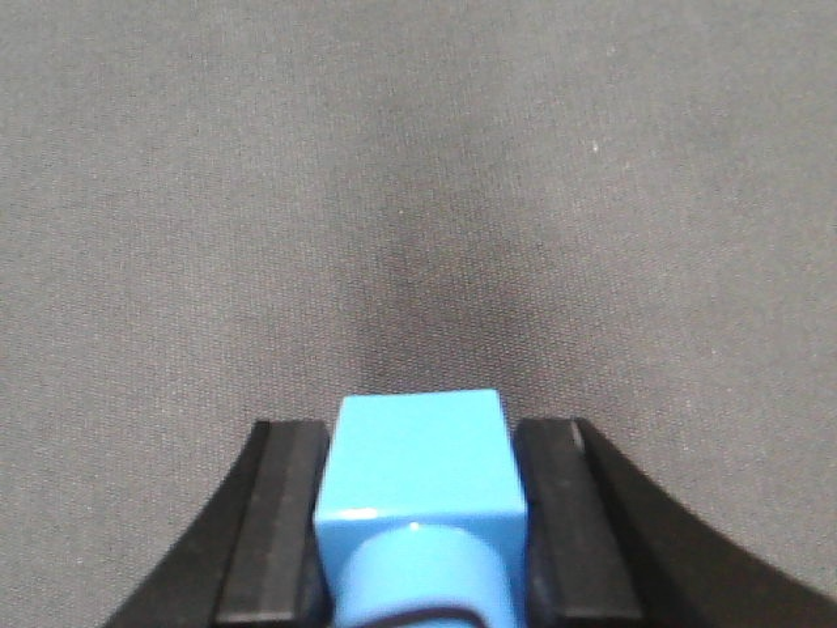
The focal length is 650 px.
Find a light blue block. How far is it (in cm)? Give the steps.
Position in the image: (423, 489)
Edge pixels: (317, 508), (525, 508)
Size in the image = 525 - 317 = 208 px
Physical size: about 2.6 cm
Distance from the camera = focal length * physical size / size in the image = 650 * 2.6 / 208 = 8.1 cm
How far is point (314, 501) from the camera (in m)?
0.088
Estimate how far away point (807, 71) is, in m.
0.300
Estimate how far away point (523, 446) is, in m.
0.096
